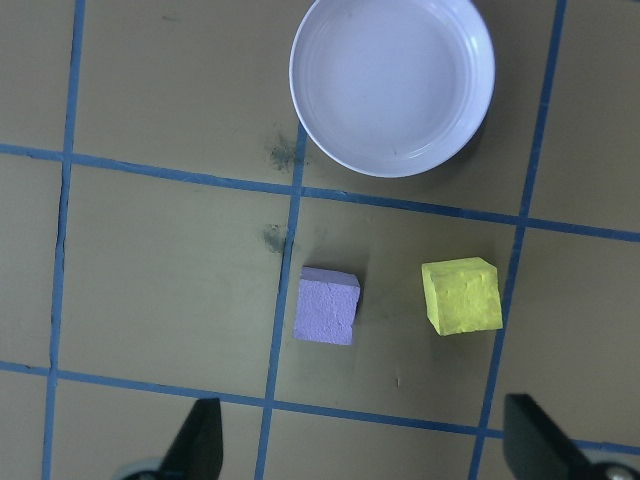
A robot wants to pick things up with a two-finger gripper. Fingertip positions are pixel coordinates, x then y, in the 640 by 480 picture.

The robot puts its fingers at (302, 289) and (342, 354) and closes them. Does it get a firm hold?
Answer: No

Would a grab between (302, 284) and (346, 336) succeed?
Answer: No

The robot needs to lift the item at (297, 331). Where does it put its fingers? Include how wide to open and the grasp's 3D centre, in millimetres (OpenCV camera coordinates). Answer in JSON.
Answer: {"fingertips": [[288, 298], [363, 309]], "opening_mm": 76, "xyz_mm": [0, 67, 466]}

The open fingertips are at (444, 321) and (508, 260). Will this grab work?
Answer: No

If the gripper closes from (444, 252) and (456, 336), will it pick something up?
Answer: Yes

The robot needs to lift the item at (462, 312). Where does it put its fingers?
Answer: [[451, 250], [457, 336]]

